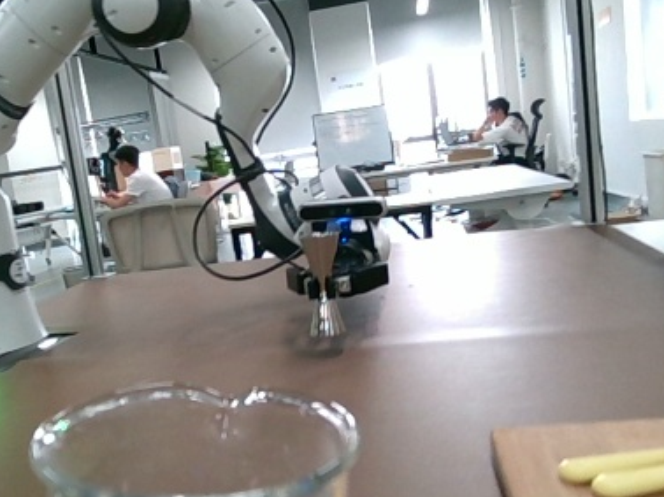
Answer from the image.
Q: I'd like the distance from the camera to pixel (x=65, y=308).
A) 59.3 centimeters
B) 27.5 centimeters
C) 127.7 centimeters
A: C
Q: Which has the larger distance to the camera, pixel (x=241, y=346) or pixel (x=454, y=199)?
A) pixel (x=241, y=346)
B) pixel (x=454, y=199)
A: B
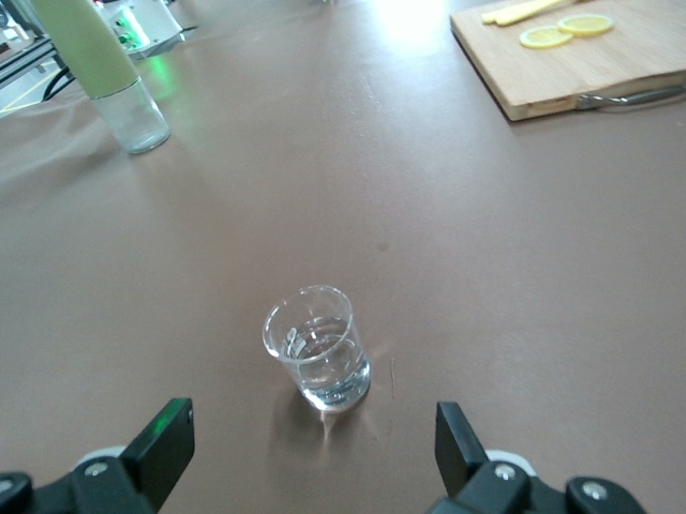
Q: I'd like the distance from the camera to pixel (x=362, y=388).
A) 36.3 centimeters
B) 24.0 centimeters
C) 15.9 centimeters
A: B
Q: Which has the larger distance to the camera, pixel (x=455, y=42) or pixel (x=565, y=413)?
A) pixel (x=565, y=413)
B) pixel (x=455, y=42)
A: B
